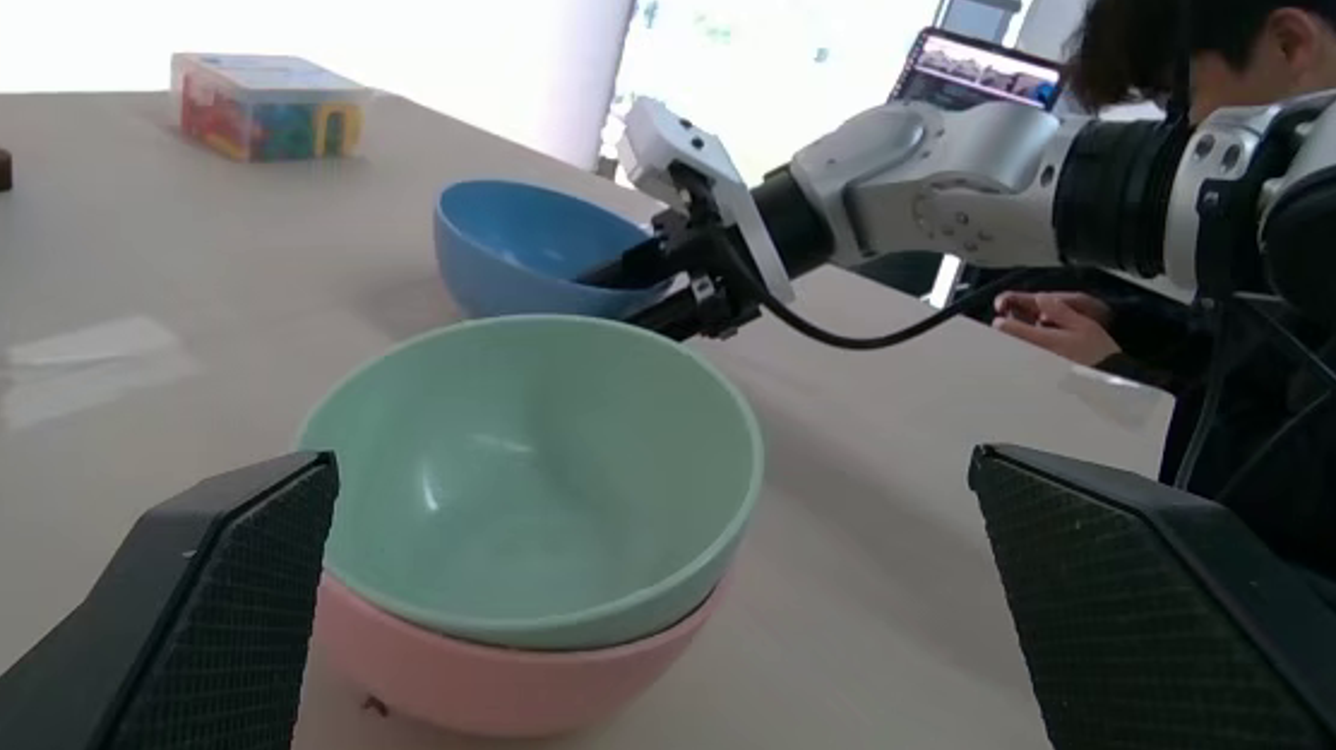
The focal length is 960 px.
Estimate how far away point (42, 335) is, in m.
0.41
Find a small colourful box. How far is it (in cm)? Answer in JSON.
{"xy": [253, 106], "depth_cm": 67.1}
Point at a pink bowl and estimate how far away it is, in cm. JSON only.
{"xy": [472, 688], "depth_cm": 22.0}
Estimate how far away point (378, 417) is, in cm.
29.4
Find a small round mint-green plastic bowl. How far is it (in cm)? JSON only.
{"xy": [553, 477], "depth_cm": 31.8}
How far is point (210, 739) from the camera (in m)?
0.07
